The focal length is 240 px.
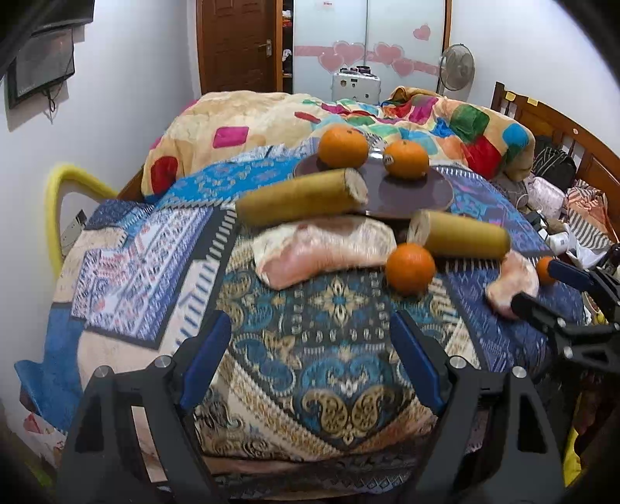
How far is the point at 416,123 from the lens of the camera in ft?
2.60

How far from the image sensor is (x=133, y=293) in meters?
0.16

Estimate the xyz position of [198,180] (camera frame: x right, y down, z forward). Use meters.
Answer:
(-0.159, -0.098, 0.300)

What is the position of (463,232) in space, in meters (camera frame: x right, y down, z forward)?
(0.124, -0.015, 0.165)

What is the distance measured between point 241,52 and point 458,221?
2732 mm

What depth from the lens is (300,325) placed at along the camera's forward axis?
145mm

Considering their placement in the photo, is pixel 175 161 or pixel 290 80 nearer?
pixel 175 161

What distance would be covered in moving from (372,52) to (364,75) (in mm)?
427

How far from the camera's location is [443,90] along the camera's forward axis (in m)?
1.42

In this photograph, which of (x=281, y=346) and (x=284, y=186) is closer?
(x=281, y=346)

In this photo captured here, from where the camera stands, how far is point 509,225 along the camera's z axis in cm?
23.6

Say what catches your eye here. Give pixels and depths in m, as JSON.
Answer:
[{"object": "dark round plate", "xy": [411, 190], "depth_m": 0.270}, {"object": "rumpled colourful blanket", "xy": [426, 113], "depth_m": 0.752}]

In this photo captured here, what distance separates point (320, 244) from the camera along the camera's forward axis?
0.18 m

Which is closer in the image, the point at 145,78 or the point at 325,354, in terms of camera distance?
the point at 325,354

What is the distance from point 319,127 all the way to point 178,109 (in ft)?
6.87

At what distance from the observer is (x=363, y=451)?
0.303ft

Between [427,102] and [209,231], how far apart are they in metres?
0.97

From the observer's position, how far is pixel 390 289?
168 mm
